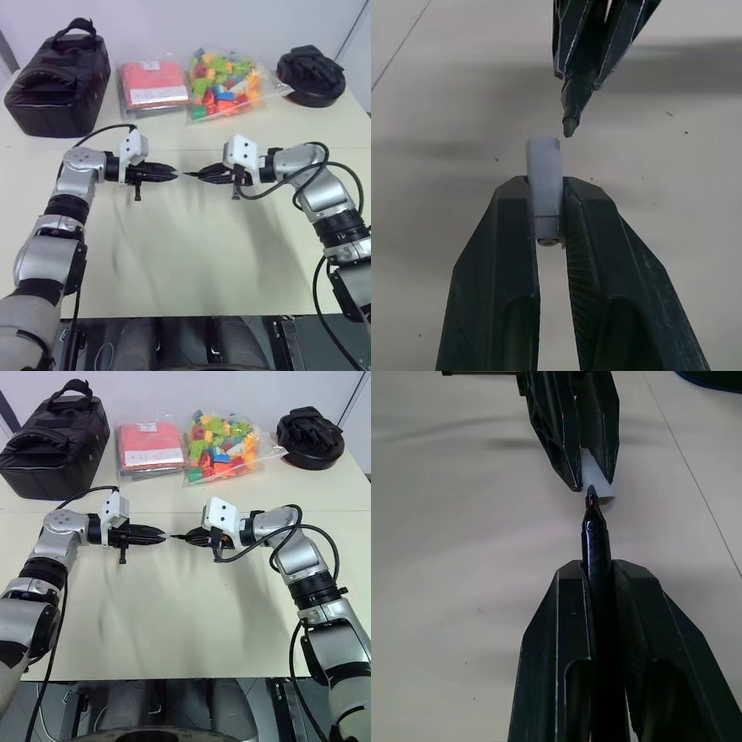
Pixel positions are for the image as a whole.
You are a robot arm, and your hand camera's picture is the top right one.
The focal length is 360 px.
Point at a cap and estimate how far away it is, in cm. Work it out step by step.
Pixel: (544, 187)
Opposite edges: (541, 137), (550, 245)
Apparent size = √((550 − 541)² + (245 − 137)²) = 108 px
Physical size ≈ 2.9 cm
Distance from the camera = focal length × physical size / apparent size = 360 × 2.9 / 108 = 9.7 cm
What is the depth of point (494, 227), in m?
0.07
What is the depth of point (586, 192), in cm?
8.4
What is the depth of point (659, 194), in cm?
18.6
